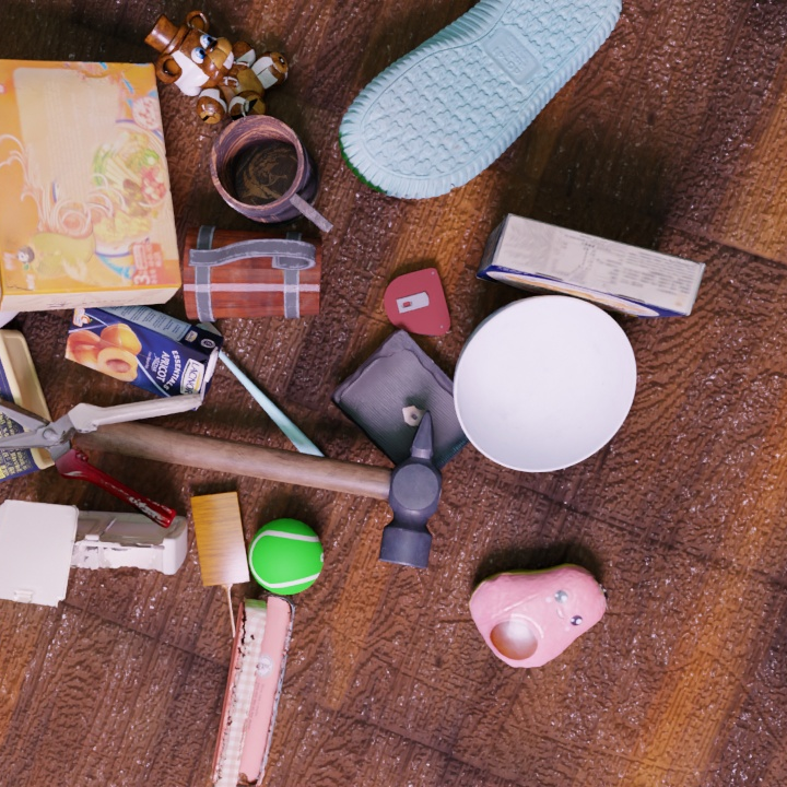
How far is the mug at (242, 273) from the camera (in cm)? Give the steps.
Edges: (182, 273), (320, 273)
Actual size ≈ 11.5 cm
Size in pixels = 320 − 182 = 138 px
Focal length ≈ 1000 px
Depth = focal length × actual size / size in pixels = 1000 × 11.5 / 138 = 83.3 cm
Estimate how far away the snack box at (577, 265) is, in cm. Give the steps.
Edges: (486, 243), (696, 298)
Actual size ≈ 16.9 cm
Size in pixels = √((696 − 486)² + (298 − 243)²) = 217 px
Depth = focal length × actual size / size in pixels = 1000 × 16.9 / 217 = 77.9 cm
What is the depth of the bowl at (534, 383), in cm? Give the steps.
Edges: (453, 383), (637, 383)
Actual size ≈ 15.0 cm
Size in pixels = 637 − 453 = 184 px
Depth = focal length × actual size / size in pixels = 1000 × 15.0 / 184 = 81.5 cm
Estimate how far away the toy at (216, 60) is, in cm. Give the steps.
Edges: (144, 40), (265, 103)
Actual size ≈ 11.5 cm
Size in pixels = √((265 − 144)² + (103 − 40)²) = 136 px
Depth = focal length × actual size / size in pixels = 1000 × 11.5 / 136 = 84.6 cm
